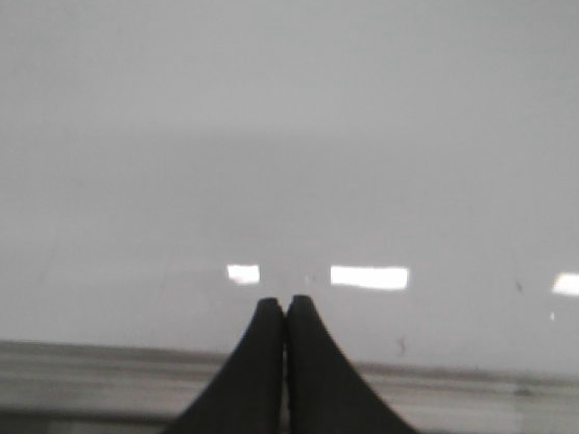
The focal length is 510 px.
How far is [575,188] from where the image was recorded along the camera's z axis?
0.162 meters

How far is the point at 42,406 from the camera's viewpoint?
15.7 cm

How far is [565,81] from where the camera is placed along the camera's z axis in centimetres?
16.3

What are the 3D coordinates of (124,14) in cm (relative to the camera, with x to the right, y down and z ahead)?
(-5.4, -6.6, 16.5)

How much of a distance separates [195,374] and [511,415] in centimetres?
9.5

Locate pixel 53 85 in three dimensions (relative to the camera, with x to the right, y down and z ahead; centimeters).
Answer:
(-7.7, -4.3, 16.5)

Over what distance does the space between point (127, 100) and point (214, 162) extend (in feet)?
0.114

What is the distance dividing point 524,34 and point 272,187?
0.094 meters

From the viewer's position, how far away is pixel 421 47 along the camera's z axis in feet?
0.538

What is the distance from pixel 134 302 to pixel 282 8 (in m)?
0.106

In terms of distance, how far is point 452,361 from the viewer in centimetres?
16.1

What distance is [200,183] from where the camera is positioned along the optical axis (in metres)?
0.164

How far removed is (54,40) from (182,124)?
5.0cm

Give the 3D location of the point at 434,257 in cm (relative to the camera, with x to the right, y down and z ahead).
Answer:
(4.6, 1.3, 16.2)

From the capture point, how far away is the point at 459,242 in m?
0.162

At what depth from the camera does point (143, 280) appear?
0.537 ft

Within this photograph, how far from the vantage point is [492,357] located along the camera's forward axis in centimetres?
16.1

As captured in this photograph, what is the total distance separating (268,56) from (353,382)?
0.116 meters
